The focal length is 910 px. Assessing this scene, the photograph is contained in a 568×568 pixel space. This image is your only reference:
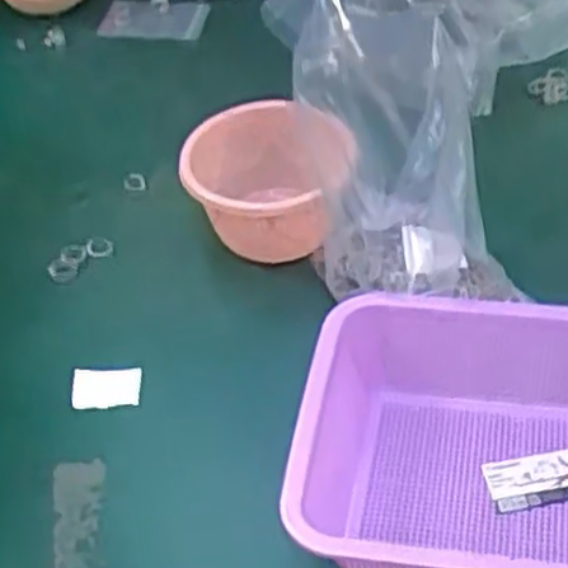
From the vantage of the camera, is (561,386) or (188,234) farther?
(188,234)

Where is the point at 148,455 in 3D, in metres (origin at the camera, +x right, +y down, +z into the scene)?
(-0.105, 0.132, 0.690)

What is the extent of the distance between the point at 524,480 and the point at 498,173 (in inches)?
13.78

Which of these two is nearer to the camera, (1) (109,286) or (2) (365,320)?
(2) (365,320)

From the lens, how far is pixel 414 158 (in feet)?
1.965

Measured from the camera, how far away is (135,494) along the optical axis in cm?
66.8

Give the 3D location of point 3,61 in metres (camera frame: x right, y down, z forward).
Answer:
(-0.330, -0.256, 1.148)

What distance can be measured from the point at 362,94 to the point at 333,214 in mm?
213

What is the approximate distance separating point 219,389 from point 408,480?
0.584ft

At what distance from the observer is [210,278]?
0.832 meters

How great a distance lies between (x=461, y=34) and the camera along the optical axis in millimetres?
920

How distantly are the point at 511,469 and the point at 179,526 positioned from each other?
0.243 metres

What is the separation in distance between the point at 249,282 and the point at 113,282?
0.404ft

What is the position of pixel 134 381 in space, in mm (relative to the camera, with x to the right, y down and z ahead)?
(-122, 81, 744)

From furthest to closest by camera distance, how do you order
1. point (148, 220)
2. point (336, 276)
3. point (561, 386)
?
point (148, 220) → point (336, 276) → point (561, 386)

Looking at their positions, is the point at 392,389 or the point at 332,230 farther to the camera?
the point at 332,230

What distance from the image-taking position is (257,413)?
0.701 metres

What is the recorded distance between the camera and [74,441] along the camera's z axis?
2.317 feet

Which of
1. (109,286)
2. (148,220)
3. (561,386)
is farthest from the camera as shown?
(148,220)

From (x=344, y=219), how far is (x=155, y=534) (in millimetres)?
300

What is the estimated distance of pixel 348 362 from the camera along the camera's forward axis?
2.147 feet

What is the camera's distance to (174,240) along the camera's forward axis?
0.894 m

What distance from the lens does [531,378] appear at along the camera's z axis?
659 mm
